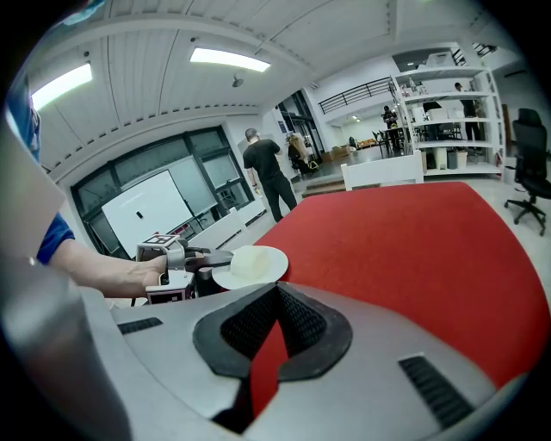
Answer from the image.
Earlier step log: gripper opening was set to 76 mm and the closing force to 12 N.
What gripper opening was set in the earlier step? The gripper opening was set to 76 mm.
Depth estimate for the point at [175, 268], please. Roughly 0.166 meters.
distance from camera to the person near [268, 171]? The person near [268, 171] sits about 1.750 meters away.
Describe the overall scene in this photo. A gripper is held over a red surface in a large indoor room, with a white plate holding a pale item just beyond it. A person's arm in a blue sleeve reaches in from the left, holding another device. In the background, someone in dark clothes stands near large windows, and there are white shelves and more people further back.
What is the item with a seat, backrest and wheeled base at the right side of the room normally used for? It is normally used for sitting on, such as when working at a desk.
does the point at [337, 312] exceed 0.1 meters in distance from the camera No.
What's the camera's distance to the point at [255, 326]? 0.075 meters or so.
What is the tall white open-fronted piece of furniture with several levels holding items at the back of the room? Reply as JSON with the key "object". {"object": "shelving unit"}
